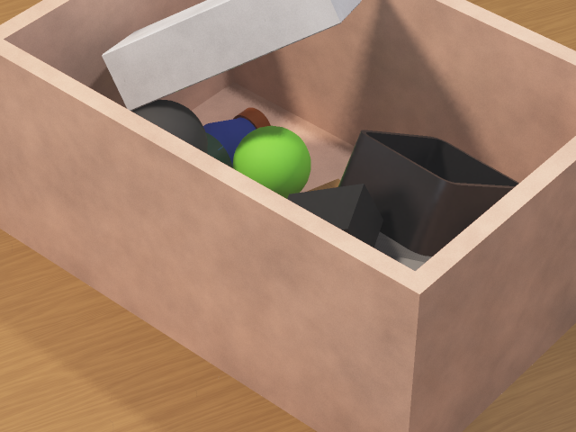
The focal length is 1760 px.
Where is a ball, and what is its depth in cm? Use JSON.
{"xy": [274, 159], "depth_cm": 124.9}
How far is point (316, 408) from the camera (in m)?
1.147
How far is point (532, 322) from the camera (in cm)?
117.3
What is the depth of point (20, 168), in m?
1.244
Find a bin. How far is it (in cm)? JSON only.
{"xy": [419, 193], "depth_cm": 113.4}
